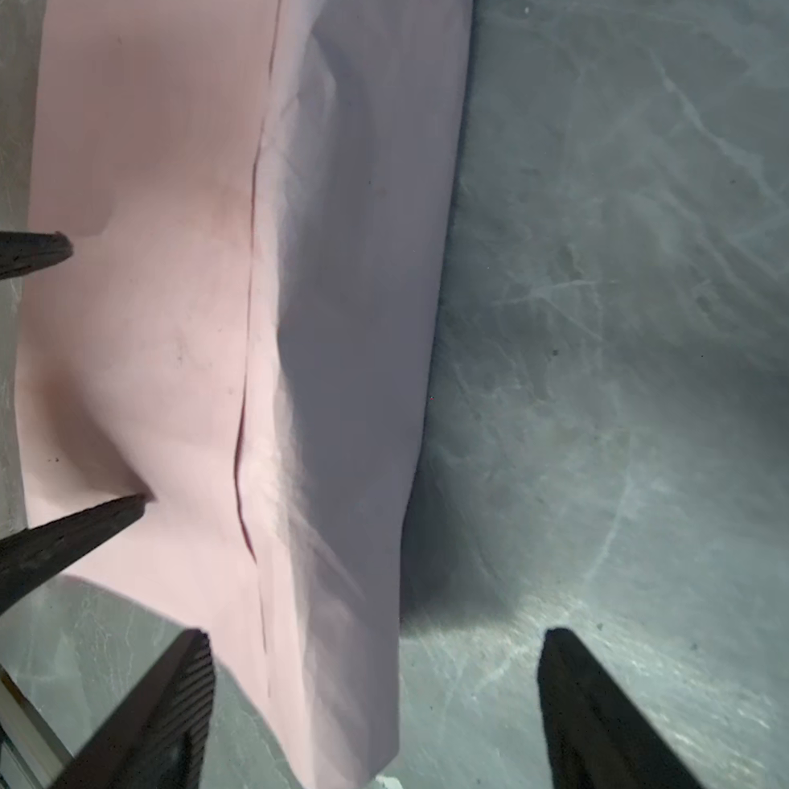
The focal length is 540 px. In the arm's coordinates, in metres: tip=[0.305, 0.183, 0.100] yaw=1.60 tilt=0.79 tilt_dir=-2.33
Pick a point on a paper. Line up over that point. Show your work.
Paper: pixel (260, 15)
Where the gripper would land: (535, 538)
Error right in the image ~ -0.036 m
Error up in the image ~ 0.126 m
Image right, in the arm's axes = (cos(yaw), sin(yaw)) = (cos(1.60), sin(1.60)) = (-0.029, 1.000)
Image up, in the arm's axes = (-sin(yaw), cos(yaw)) = (-1.000, -0.029)
Move = error right * image right + error up * image up = -0.036 * (-0.029, 1.000) + 0.126 * (-1.000, -0.029) = (-0.125, -0.040) m
Goal = tip + move = (0.305, 0.183) + (-0.125, -0.040) = (0.180, 0.143) m
Distance to move = sqrt((-0.125)**2 + (-0.040)**2) = 0.131 m
Lined up to begin with (within 0.02 m)? 0.131 >= 0.02, so no
